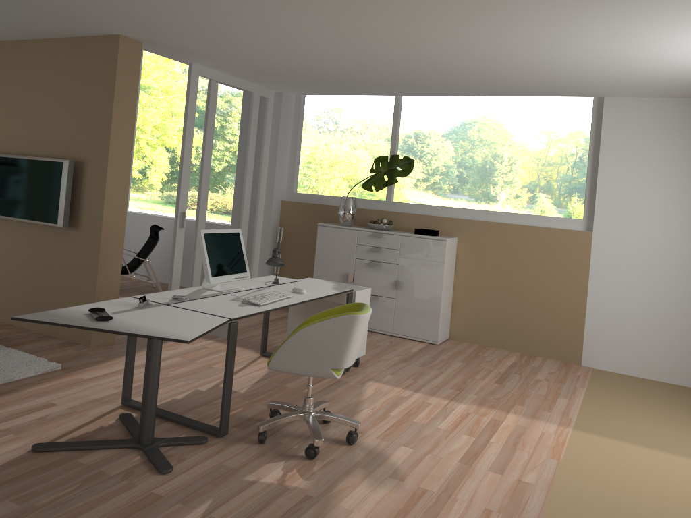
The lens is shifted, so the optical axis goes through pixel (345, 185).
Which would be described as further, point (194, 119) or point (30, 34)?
point (194, 119)

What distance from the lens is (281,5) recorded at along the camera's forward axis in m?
3.79

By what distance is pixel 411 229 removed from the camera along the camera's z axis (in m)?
6.63

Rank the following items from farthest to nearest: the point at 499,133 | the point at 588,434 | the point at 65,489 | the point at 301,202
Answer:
1. the point at 301,202
2. the point at 499,133
3. the point at 588,434
4. the point at 65,489

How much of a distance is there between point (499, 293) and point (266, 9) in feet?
12.7

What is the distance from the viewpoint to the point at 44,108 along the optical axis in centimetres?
536

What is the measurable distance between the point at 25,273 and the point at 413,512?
165 inches

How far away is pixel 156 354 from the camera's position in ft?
10.6

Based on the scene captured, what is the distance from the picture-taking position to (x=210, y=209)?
20.9 ft

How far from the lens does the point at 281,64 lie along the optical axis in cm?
562

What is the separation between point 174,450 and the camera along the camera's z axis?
321 centimetres

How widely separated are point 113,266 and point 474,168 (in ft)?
12.4

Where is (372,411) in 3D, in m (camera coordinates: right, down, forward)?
(0.19, 1.54, 4.06)

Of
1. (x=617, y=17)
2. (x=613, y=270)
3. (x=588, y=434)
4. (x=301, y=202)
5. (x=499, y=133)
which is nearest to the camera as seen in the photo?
(x=617, y=17)

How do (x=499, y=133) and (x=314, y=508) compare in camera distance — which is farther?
(x=499, y=133)

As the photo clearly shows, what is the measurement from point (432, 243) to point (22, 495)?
4.26 meters

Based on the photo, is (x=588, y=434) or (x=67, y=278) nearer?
(x=588, y=434)

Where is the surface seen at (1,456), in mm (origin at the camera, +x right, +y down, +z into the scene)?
(-1732, 1362, 2986)

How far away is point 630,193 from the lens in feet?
18.6

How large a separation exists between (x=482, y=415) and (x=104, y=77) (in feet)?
13.2

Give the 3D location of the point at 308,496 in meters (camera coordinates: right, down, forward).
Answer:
(-0.18, 1.50, 2.87)

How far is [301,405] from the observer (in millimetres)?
4048

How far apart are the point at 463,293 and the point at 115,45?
164 inches
